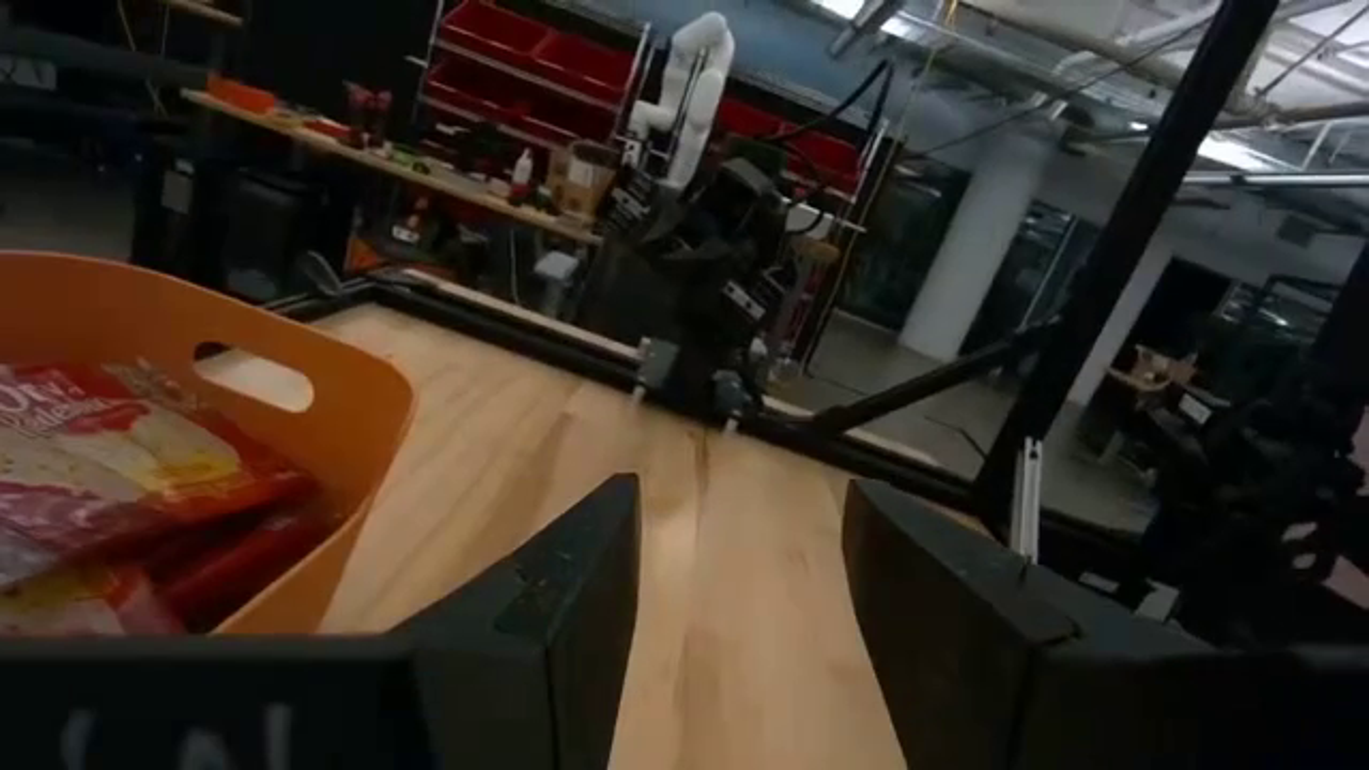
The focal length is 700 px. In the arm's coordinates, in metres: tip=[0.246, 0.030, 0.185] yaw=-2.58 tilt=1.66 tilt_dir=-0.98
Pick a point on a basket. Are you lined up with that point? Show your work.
Basket: at (300, 428)
Spot straight below the gripper: below the image
Error right in the image ≈ -0.164 m
Error up in the image ≈ 0.207 m
Image right, in the arm's axes = (cos(yaw), sin(yaw)) = (cos(-2.58), sin(-2.58)) = (-0.846, -0.533)
Image up, in the arm's axes = (-sin(yaw), cos(yaw)) = (0.533, -0.846)
Move = error right * image right + error up * image up = -0.164 * (-0.846, -0.533) + 0.207 * (0.533, -0.846) = (0.249, -0.088) m
Target = tip + move = (0.246, 0.030) + (0.249, -0.088) = (0.495, -0.058) m
Length of the move = sqrt(0.249^2 + (-0.088)^2) = 0.264 m
Lined up (within 0.02 m)? 0.264 >= 0.02, so no
